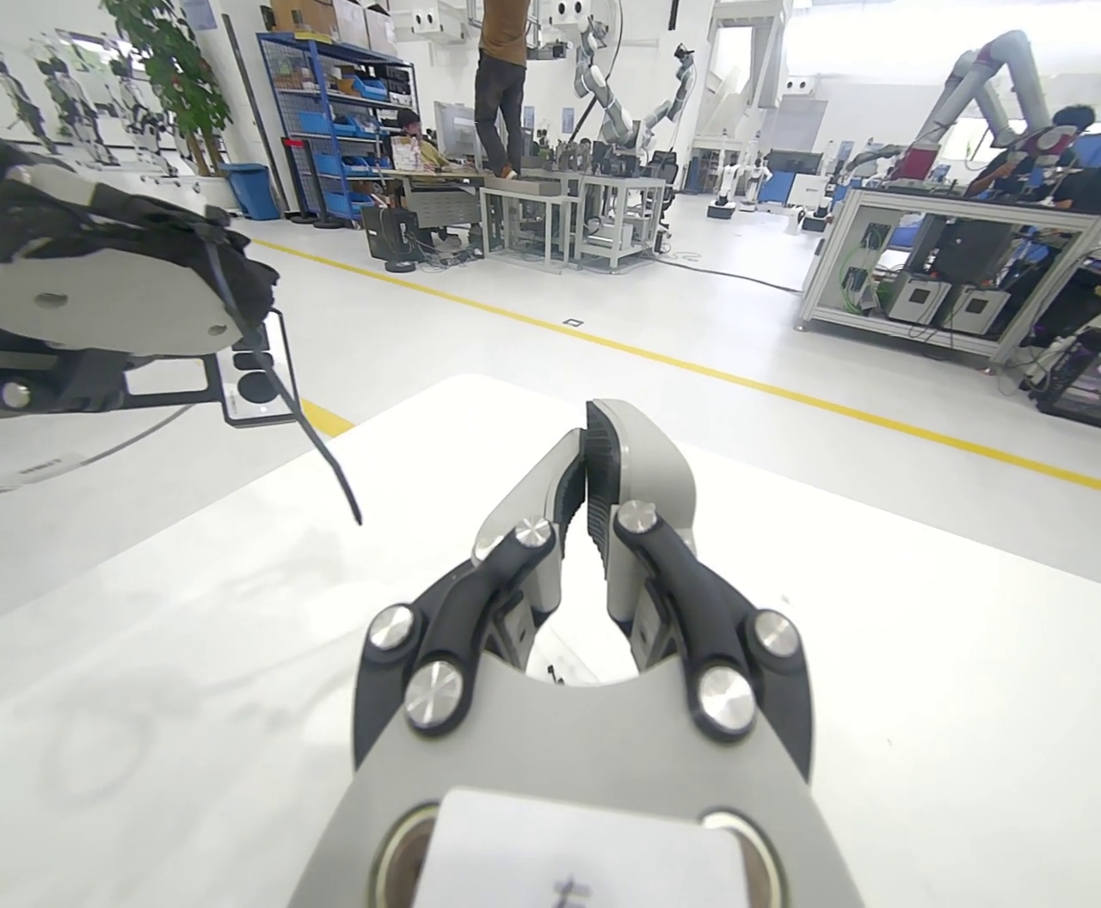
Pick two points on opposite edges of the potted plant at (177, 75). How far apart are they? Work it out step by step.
Real span ≈ 56.1 cm
Edges: (153, 90), (205, 60)
Span in the image = √((205 − 153)² + (90 − 60)²) = 60 px
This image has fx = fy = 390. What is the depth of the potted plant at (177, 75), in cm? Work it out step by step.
Distance = focal length × real span ÷ span in the image = 390 × 56.1 ÷ 60 = 364.6 cm
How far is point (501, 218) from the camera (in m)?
3.921
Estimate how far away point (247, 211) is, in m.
4.115
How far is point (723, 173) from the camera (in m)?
5.961
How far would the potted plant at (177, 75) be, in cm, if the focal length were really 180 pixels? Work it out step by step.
Distance = focal length × real span ÷ span in the image = 180 × 56.1 ÷ 60 = 168.3 cm
